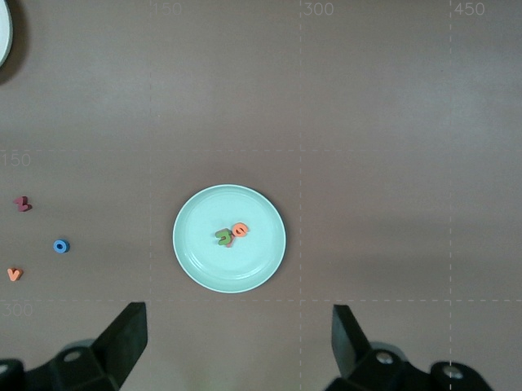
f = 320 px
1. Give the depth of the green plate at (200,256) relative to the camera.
Estimated at 22.9 inches.
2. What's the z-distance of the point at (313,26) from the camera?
Roughly 20.1 inches from the viewpoint.
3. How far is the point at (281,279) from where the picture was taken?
23.2 inches from the camera.
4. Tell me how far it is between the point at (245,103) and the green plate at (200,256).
I get 11.3 inches.
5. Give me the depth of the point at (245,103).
It's roughly 21.1 inches from the lens.
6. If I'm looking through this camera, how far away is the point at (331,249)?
Somewhere near 22.6 inches.
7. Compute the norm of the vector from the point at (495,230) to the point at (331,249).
Best guess: 11.5 inches.
